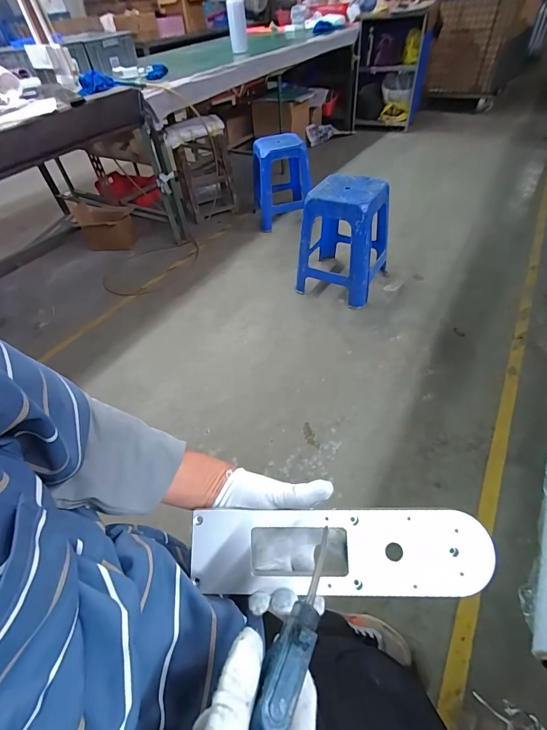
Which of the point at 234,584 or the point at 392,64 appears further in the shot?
the point at 392,64

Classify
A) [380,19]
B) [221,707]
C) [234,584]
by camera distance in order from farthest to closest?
[380,19]
[234,584]
[221,707]

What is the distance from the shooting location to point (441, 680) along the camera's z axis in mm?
670

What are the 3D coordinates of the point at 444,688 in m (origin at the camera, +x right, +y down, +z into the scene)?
(0.343, 0.646, 0.662)

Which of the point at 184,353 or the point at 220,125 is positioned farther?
the point at 220,125

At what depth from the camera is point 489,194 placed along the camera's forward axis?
1.57 meters

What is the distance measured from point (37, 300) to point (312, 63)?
204.3cm

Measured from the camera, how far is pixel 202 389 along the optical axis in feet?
4.10

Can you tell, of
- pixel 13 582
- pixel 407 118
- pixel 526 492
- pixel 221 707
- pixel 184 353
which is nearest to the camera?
pixel 13 582

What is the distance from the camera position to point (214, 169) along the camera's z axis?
1.90m

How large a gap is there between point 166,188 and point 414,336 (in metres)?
1.32

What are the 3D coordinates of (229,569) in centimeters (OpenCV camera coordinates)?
(-4.6, 21.3, 34.5)

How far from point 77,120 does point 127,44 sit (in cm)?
63.6

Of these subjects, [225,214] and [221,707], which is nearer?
[221,707]

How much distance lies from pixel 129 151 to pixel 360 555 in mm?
1814

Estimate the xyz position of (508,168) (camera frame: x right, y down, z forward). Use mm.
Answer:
(1137, -950, 1601)

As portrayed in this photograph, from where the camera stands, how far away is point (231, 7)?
170.4 centimetres

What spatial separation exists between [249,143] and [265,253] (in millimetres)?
982

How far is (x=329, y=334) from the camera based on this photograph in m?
1.33

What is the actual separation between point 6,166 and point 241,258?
0.97m

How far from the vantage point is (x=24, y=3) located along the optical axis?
1.14 metres

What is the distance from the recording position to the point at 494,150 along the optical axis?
161.8 cm

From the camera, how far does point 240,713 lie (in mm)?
193
